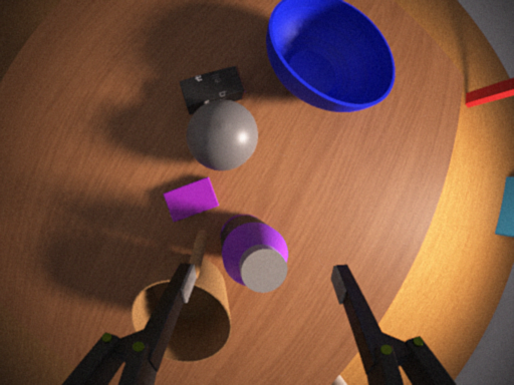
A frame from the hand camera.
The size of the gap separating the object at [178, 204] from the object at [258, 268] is 0.7 inches.
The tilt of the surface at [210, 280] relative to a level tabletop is 89 degrees.
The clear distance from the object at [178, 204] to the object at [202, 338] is 0.9 inches.
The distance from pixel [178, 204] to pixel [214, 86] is 4.9 inches.
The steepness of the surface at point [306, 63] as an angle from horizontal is 0 degrees.
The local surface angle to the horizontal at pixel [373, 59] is 73 degrees.
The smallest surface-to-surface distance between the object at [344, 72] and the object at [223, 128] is 1.8 inches.
